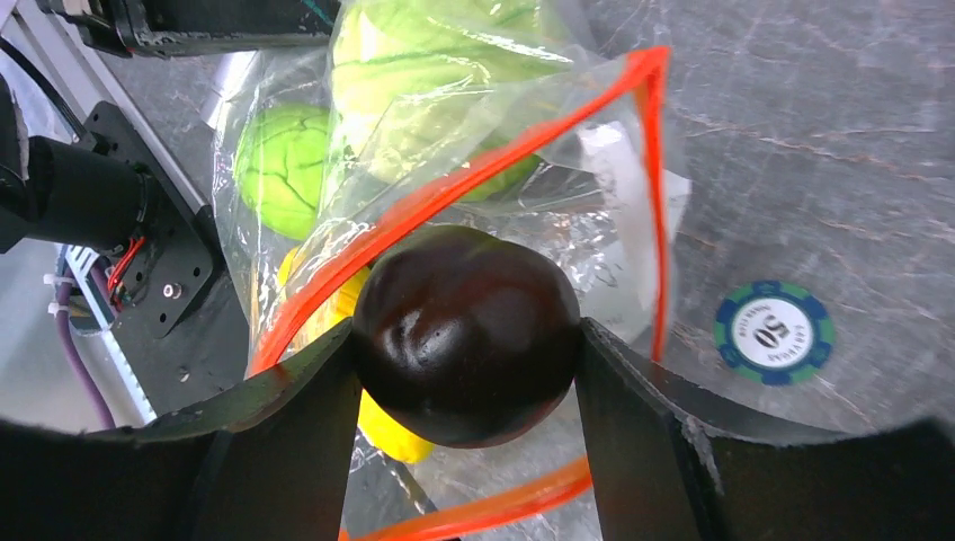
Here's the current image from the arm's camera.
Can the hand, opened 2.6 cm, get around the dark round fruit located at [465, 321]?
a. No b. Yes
a. No
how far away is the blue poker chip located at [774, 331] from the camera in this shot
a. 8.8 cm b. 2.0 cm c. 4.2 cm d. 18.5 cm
d. 18.5 cm
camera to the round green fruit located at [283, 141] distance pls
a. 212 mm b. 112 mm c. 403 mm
a. 212 mm
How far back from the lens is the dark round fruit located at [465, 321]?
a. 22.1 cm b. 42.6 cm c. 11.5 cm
c. 11.5 cm
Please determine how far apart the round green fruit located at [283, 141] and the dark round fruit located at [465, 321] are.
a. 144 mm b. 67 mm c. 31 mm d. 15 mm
a. 144 mm
